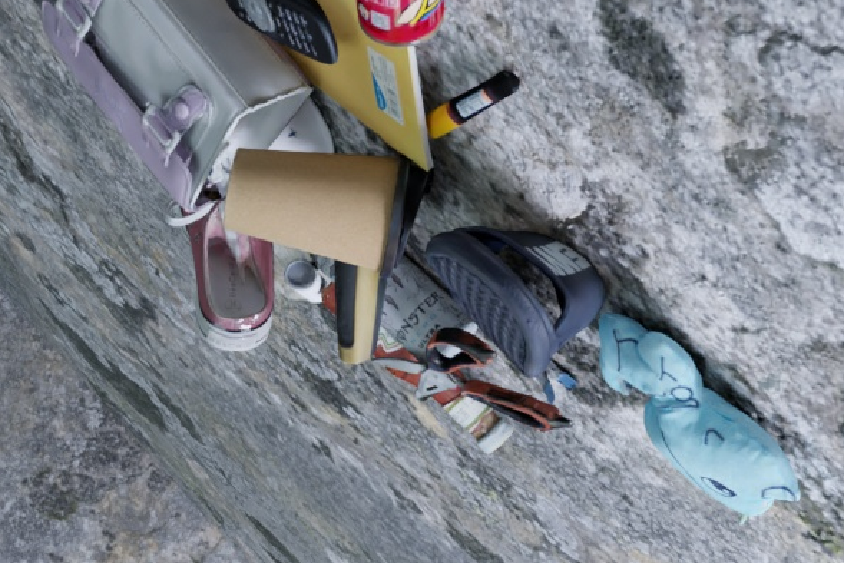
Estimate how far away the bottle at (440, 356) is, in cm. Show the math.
Edge pixels: (383, 303), (513, 430)
Actual span across the line of sight ≈ 16.1 cm
Apparent span = √((513 - 383)² + (430 - 303)²) = 182 px
Focal length ≈ 1310 px
Depth = focal length × actual span / apparent span = 1310 × 16.1 / 182 = 115.9 cm
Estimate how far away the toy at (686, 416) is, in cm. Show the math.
Edge pixels: (601, 314), (791, 501)
Actual span across the line of sight ≈ 17.8 cm
Apparent span = √((791 - 601)² + (501 - 314)²) = 267 px
Depth = focal length × actual span / apparent span = 1310 × 17.8 / 267 = 87.3 cm
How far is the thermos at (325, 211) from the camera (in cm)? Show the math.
Edge pixels: (229, 176), (411, 225)
Actual span across the line of sight ≈ 13.6 cm
Apparent span = √((411 - 229)² + (225 - 176)²) = 188 px
Depth = focal length × actual span / apparent span = 1310 × 13.6 / 188 = 94.8 cm
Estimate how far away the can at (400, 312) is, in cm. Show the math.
Edge pixels: (323, 291), (475, 331)
Actual span across the line of sight ≈ 13.2 cm
Apparent span = √((475 - 323)² + (331 - 291)²) = 157 px
Depth = focal length × actual span / apparent span = 1310 × 13.2 / 157 = 110.1 cm
